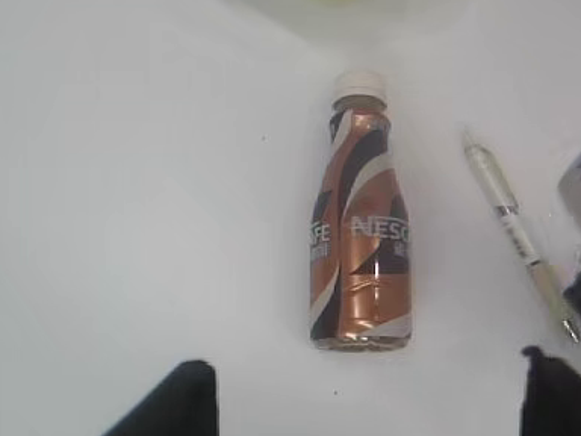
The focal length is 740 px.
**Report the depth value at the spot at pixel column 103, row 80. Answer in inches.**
About 18.8 inches.

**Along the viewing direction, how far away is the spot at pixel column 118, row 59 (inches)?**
I'd estimate 18.9 inches.

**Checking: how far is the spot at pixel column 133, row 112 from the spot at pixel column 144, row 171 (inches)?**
Best guess: 1.5 inches.

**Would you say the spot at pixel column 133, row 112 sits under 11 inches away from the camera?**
no

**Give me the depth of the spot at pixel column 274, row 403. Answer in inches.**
17.3 inches.

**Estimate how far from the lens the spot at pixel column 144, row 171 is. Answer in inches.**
The spot at pixel column 144, row 171 sits about 18.3 inches away.

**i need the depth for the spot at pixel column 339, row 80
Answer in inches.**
The depth is 17.6 inches.

